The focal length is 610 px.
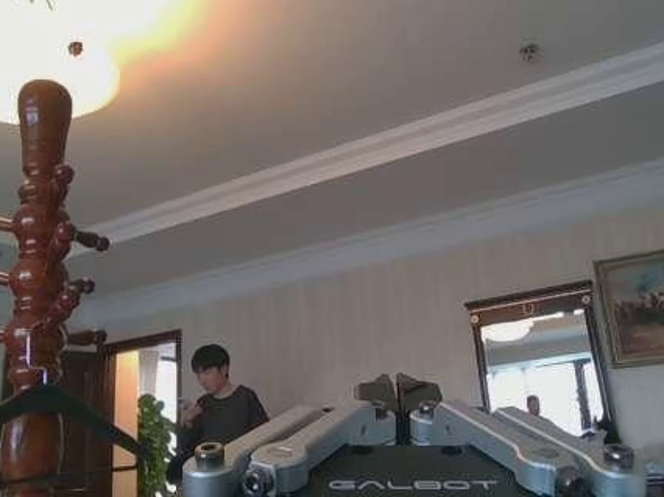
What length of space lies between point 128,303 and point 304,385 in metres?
1.965

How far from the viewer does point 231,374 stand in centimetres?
454.3

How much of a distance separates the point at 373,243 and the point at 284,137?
1325 millimetres

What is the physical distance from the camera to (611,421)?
3.177m

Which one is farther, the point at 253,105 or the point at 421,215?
the point at 421,215

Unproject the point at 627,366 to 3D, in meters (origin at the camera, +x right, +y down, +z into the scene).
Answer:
(1.613, 0.648, 3.235)

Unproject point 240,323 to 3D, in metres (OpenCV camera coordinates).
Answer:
(-0.683, 0.567, 4.647)

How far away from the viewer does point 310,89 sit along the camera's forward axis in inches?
106.92

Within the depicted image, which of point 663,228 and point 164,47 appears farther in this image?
point 663,228

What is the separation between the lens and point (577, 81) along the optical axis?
2693 mm

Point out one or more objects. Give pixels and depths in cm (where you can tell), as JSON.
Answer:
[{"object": "reddish wooden coat stand", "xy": [35, 341], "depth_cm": 94.9}, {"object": "dark clothes hanger", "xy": [75, 413]}]

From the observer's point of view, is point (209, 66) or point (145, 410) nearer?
point (209, 66)

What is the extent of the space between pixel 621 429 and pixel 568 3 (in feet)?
7.270

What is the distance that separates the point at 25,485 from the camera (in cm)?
88.7

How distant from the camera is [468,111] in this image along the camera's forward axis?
2.925 metres

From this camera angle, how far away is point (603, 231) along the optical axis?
3.461 metres

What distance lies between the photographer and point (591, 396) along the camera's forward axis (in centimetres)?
326.1

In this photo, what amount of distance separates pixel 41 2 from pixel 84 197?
1.808m
